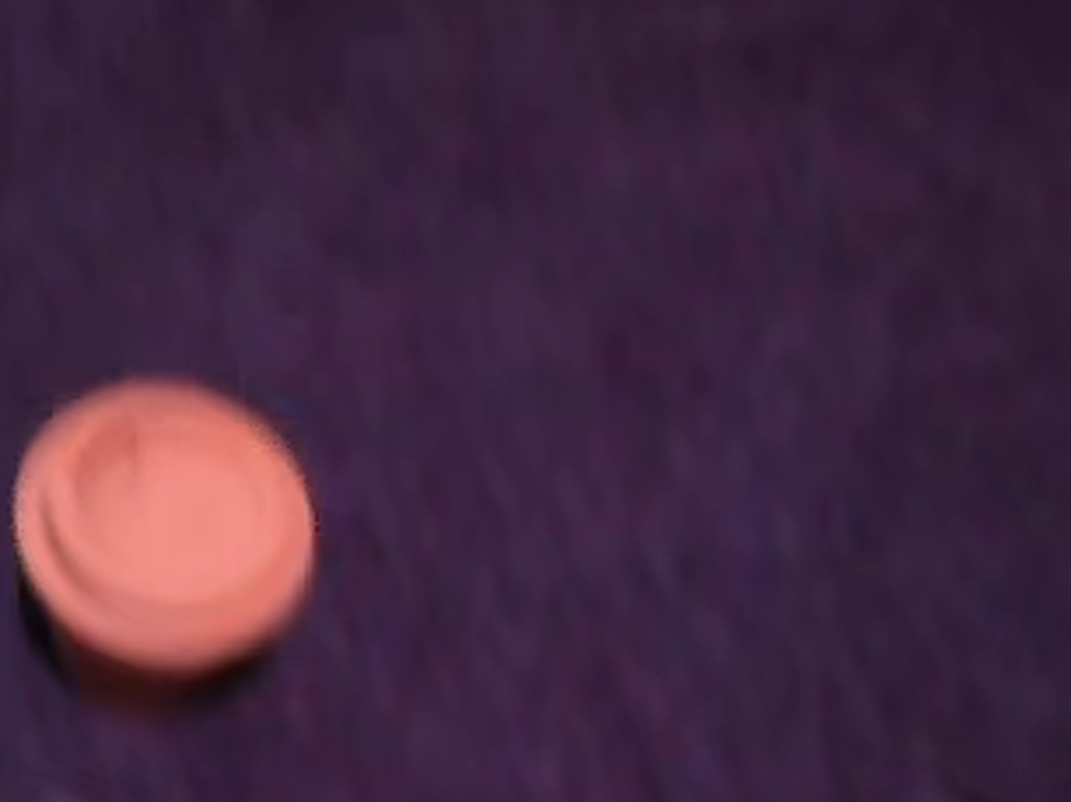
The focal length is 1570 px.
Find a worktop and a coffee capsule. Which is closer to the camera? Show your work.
Worktop: at (876, 169), depth ~ 26.5 cm
Coffee capsule: at (169, 527), depth ~ 16.0 cm
Compare the depths: 16.0 < 26.5
Closer: coffee capsule
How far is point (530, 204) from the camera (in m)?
0.24
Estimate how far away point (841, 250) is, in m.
0.25
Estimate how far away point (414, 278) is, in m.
0.22
